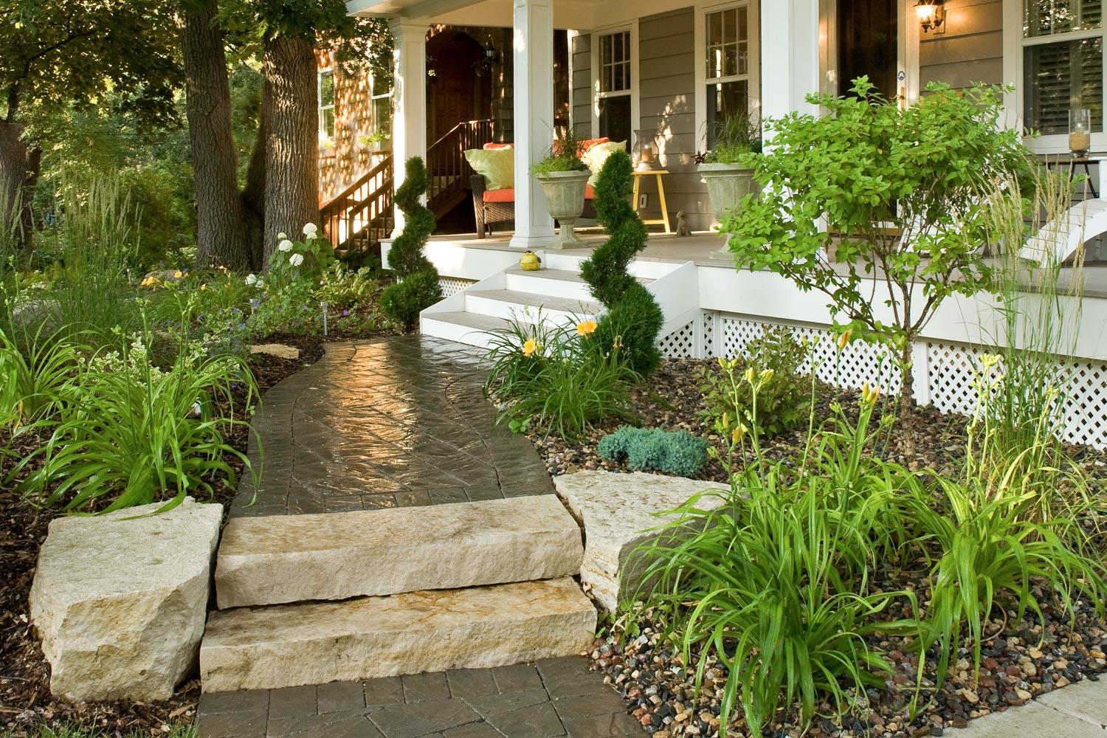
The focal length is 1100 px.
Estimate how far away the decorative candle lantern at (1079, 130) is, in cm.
715.6
